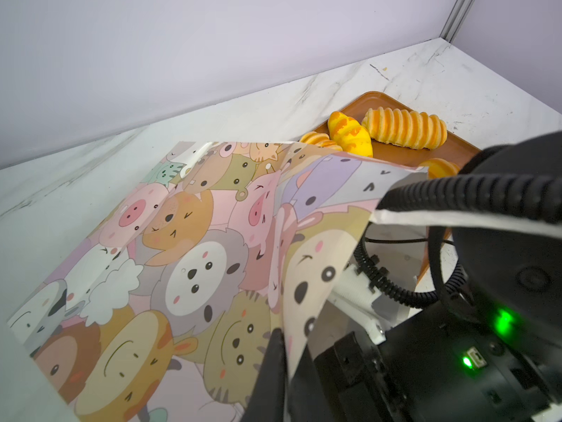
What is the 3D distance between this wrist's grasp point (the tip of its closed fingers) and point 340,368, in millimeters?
50

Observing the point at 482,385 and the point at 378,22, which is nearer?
the point at 482,385

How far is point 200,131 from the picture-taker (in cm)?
44.4

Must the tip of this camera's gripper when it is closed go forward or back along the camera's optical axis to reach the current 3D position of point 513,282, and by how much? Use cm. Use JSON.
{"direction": "back", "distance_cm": 3.2}

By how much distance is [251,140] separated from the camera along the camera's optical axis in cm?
43.5

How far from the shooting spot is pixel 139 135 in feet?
1.433

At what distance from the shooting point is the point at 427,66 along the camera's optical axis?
0.573 metres

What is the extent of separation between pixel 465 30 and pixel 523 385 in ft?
2.907

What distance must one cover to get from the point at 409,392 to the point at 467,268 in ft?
0.273

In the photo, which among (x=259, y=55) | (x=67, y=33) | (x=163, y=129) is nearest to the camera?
(x=67, y=33)

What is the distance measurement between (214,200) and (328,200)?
0.204m

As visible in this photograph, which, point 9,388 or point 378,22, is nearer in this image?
point 9,388

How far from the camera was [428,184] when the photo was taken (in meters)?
0.084

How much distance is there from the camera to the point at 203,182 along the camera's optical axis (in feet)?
1.025

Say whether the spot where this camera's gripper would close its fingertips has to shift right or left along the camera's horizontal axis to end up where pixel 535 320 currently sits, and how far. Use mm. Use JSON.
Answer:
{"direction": "right", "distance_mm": 62}

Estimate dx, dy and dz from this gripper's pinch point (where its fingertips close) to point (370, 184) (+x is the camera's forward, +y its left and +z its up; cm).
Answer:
(0.9, -3.8, 6.1)

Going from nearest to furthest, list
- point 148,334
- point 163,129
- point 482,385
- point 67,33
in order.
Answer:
1. point 482,385
2. point 148,334
3. point 67,33
4. point 163,129

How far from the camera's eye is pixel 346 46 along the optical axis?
0.565 metres

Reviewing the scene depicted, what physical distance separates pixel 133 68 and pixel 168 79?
0.179ft

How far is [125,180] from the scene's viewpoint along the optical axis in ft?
1.269

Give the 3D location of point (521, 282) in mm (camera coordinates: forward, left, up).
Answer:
(61, -64, -18)

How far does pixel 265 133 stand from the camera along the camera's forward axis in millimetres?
446

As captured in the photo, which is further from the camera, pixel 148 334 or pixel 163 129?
pixel 163 129

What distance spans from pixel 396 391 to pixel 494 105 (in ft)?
2.089

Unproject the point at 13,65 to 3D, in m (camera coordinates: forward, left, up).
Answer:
(0.340, 0.373, 0.190)

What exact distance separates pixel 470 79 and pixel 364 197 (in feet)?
2.229

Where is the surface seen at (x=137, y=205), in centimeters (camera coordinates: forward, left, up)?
(32.9, 19.4, 0.7)
